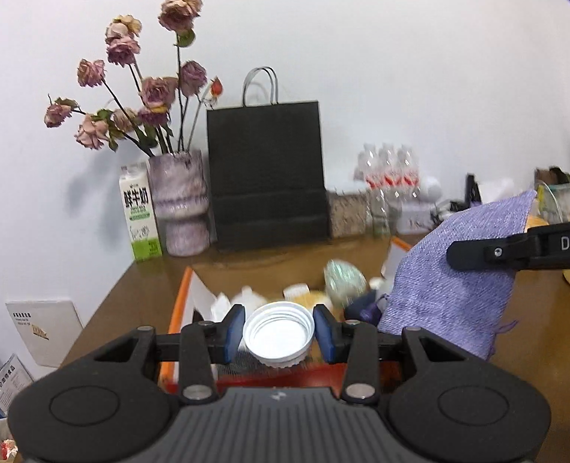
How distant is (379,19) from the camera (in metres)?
0.61

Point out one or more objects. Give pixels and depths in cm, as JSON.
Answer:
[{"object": "white jar lid", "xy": [279, 339], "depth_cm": 14.0}, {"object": "red-and-orange cardboard box", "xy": [179, 318], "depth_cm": 26.7}]

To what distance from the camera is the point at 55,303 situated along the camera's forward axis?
711mm

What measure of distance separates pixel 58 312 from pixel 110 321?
25.61 inches

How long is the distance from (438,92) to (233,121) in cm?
64.2

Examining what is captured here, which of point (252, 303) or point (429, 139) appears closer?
point (252, 303)

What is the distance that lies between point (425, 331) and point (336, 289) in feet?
0.92

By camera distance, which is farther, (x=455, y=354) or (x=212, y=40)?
(x=212, y=40)

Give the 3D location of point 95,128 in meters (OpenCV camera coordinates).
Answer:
(-0.359, -0.201, 0.415)

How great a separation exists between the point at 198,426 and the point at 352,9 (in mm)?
905

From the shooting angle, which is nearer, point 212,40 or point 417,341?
point 417,341

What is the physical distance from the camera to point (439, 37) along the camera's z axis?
2.108 ft

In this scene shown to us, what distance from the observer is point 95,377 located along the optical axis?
52 mm

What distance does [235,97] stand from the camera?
0.64 meters

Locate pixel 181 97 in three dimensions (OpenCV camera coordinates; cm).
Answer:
(-20.7, -27.5, 49.0)

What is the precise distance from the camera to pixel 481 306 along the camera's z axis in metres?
0.15

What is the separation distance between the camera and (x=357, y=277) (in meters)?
0.37

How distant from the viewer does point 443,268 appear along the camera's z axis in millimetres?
174
